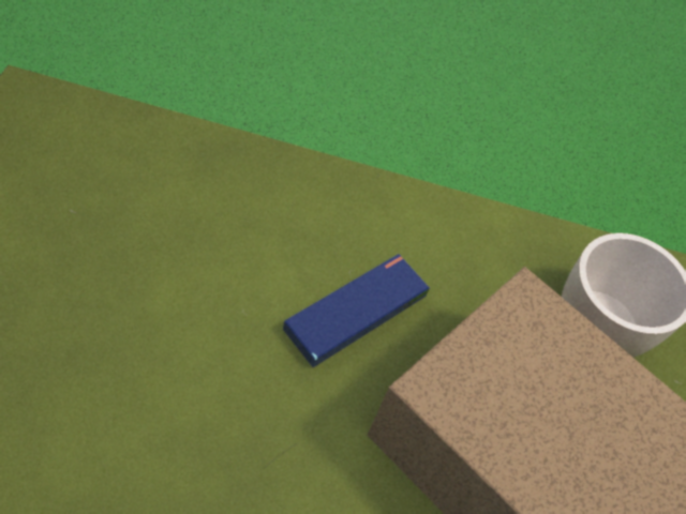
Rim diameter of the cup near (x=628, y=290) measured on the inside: 5.9 centimetres
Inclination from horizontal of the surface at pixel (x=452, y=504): 90°
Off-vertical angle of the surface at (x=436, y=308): 90°
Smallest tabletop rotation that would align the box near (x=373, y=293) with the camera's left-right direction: 38°
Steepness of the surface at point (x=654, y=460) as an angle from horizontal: 0°
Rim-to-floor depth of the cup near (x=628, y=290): 4.8 centimetres
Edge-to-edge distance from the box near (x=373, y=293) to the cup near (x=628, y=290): 7.9 centimetres
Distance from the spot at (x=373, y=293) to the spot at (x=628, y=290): 16.1 centimetres
